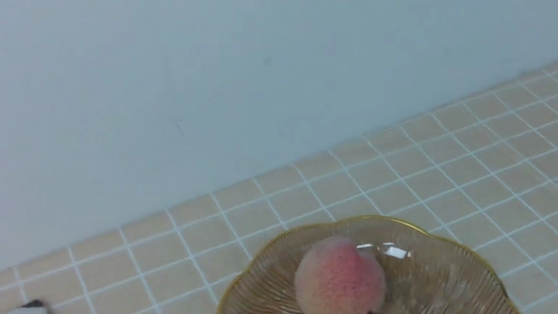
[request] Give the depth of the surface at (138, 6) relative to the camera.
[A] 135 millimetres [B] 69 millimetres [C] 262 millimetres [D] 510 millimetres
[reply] [D] 510 millimetres
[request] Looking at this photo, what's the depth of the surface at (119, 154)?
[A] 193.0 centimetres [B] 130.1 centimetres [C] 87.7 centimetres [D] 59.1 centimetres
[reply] [D] 59.1 centimetres
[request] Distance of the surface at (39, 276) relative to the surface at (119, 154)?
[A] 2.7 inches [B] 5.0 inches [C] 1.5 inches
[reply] [B] 5.0 inches
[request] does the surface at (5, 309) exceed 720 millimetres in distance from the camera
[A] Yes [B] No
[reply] [B] No
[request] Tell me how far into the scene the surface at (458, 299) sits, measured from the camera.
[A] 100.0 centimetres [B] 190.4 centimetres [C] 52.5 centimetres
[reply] [C] 52.5 centimetres
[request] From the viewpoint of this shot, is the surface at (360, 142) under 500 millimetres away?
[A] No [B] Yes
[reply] [A] No
